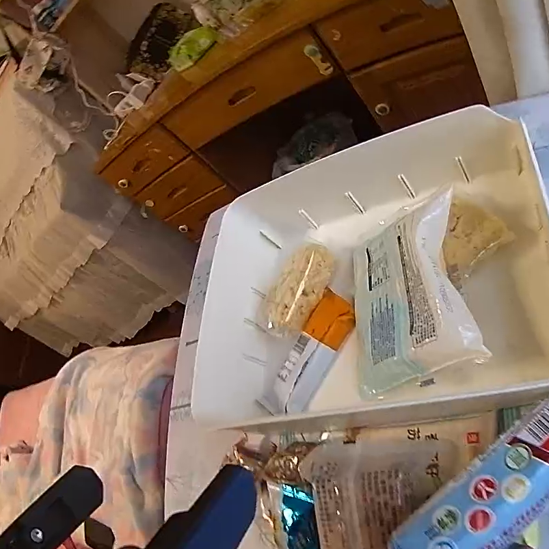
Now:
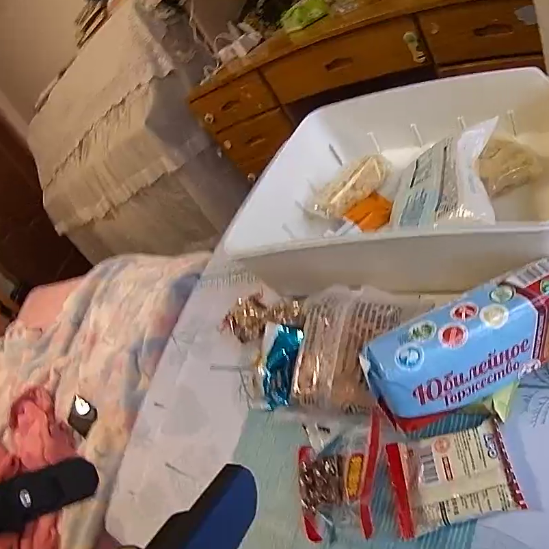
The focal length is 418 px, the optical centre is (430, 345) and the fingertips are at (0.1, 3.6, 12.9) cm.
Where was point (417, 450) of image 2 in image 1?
out of view
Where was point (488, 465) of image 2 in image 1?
out of view
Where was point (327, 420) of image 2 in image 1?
out of view
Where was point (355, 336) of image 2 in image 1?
[372, 509]
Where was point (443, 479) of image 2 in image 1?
out of view
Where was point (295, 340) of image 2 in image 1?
[305, 500]
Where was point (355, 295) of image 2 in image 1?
[355, 455]
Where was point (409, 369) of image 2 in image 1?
out of view
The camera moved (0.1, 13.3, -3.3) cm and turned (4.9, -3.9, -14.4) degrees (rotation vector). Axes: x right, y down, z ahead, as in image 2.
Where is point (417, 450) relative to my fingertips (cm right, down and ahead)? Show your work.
In image 1: out of view, so can't triangulate
Depth by eye ≈ 28.4 cm
Right of the camera ≈ -0.9 cm
Down from the camera ≈ 7.3 cm
Offset = (right, down, depth) - fingertips = (-0.9, 7.3, 28.4) - (0.1, 3.6, 12.9) = (-1.0, 3.7, 15.5) cm
If I closed now, would that point be between the fingertips? no
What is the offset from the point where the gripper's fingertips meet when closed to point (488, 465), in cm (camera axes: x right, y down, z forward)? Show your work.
In image 1: out of view, so can't triangulate
Depth by eye ≈ 26.4 cm
Right of the camera ≈ 3.8 cm
Down from the camera ≈ 7.8 cm
Offset = (right, down, depth) - fingertips = (3.8, 7.8, 26.4) - (0.1, 3.6, 12.9) = (3.7, 4.2, 13.5) cm
If I closed now, would that point be between the fingertips? no
